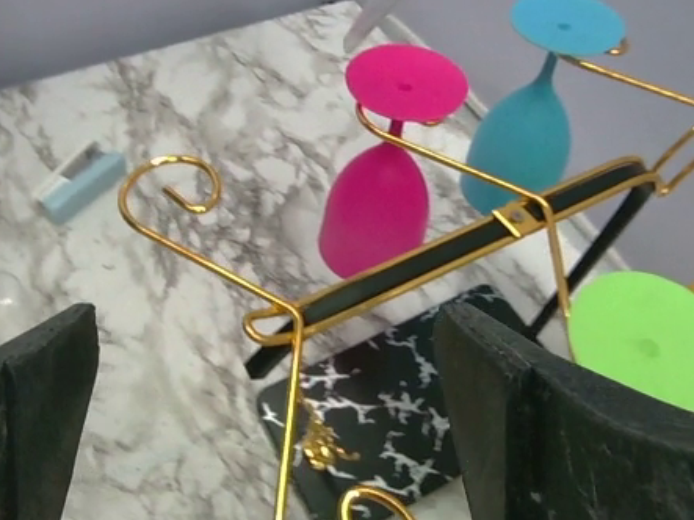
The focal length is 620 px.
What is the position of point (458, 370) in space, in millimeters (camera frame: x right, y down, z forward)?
(24, 24, 136)

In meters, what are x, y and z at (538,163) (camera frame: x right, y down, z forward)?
(0.146, -0.074, 0.484)

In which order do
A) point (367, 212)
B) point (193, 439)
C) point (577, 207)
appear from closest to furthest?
point (577, 207), point (367, 212), point (193, 439)

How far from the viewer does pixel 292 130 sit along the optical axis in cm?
73.9

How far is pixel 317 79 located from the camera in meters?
0.80

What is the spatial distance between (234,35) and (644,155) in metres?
0.53

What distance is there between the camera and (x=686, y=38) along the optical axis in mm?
543

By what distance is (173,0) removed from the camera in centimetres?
80.6

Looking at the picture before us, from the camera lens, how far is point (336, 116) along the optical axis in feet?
2.50

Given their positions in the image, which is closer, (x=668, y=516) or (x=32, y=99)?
(x=668, y=516)

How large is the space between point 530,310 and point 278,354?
0.40 m

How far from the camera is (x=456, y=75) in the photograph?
0.39 meters

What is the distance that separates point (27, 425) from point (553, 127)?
446 millimetres

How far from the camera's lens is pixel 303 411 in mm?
528

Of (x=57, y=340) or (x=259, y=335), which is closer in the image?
(x=57, y=340)

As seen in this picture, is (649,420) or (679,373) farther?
(679,373)

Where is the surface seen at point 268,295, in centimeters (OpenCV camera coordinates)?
(-3.7, 1.6, 28.7)

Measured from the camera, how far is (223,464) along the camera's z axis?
515 mm

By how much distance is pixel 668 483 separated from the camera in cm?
6.4

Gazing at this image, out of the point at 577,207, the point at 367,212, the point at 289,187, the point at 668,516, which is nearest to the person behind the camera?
the point at 668,516

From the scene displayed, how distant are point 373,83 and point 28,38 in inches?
22.89

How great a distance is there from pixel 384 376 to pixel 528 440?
0.46 meters

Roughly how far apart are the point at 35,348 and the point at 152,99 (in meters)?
0.70
